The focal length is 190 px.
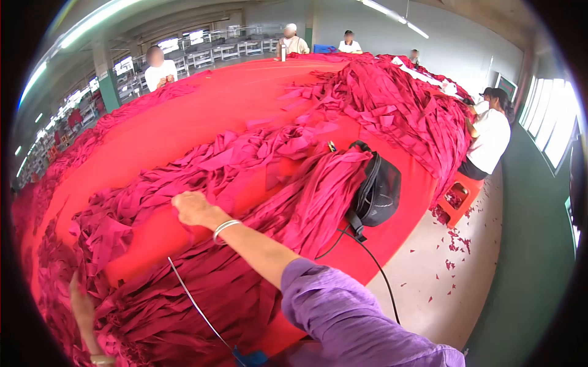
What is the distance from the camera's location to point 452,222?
131.7 cm

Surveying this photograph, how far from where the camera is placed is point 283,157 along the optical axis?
0.650 metres

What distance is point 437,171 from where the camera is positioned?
0.652m

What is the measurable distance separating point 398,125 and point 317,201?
630 millimetres

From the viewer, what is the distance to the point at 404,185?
608mm

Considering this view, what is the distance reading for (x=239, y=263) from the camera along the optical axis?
0.359 meters

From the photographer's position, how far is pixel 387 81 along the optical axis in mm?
839

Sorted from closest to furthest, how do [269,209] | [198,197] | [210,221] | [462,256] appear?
[210,221], [198,197], [269,209], [462,256]

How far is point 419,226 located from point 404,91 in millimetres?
1091

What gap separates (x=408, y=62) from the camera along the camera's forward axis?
3.116 metres

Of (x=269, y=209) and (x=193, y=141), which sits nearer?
(x=269, y=209)

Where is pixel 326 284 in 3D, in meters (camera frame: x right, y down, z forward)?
(0.034, 0.126, 0.208)

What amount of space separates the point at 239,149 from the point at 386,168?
0.494m

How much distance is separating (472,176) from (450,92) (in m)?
1.803

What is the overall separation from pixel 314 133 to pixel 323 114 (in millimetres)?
205

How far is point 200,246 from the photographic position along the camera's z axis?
1.259ft

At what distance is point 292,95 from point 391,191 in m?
0.836

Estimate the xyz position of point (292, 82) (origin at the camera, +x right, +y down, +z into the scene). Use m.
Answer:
(-0.050, -0.749, 1.259)

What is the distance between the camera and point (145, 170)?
0.508 meters

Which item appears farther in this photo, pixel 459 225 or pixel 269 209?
pixel 459 225

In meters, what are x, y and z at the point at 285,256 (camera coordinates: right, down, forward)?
(-0.020, 0.109, 0.264)

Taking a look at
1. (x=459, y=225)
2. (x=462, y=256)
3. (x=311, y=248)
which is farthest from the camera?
(x=459, y=225)

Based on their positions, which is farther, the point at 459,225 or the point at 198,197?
the point at 459,225
